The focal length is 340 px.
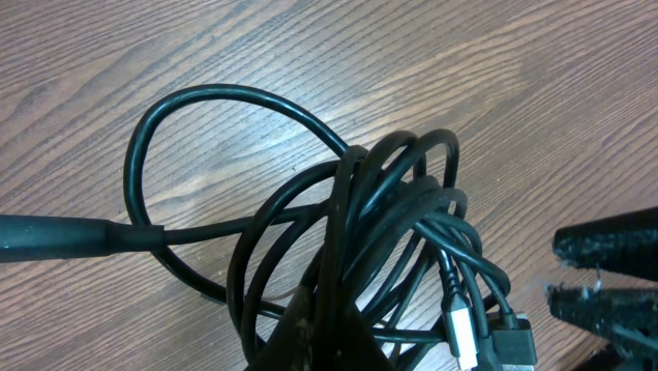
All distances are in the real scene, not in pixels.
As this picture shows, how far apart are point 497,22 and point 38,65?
42.3cm

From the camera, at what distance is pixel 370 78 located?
0.321 meters

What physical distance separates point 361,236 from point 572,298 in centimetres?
7.1

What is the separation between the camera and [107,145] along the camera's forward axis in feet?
0.911

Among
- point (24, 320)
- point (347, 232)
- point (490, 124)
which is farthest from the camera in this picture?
point (490, 124)

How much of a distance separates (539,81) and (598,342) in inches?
11.58

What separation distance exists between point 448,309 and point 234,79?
0.256 metres

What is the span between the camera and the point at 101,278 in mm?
276

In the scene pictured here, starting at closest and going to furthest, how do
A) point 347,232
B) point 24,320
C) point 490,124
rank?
1. point 347,232
2. point 24,320
3. point 490,124

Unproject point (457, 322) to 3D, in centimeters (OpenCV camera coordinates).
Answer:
(4.8, 5.1, 12.5)

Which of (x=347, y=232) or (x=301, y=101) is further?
(x=301, y=101)

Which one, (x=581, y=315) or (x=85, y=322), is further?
(x=85, y=322)

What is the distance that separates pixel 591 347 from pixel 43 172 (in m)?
0.561

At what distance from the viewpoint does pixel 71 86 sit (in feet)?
0.896

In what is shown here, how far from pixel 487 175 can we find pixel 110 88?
14.14 inches

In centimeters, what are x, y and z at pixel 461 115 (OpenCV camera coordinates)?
(13.5, -7.1, 33.9)

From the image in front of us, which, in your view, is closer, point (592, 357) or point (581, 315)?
point (581, 315)

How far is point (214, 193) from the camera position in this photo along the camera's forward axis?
294 mm

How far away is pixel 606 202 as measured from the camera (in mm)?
372

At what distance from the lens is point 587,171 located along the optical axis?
368 millimetres

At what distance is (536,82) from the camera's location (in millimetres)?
356

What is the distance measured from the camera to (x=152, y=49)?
28.5 centimetres

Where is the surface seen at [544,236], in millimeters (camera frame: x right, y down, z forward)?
(232, 55, 357)
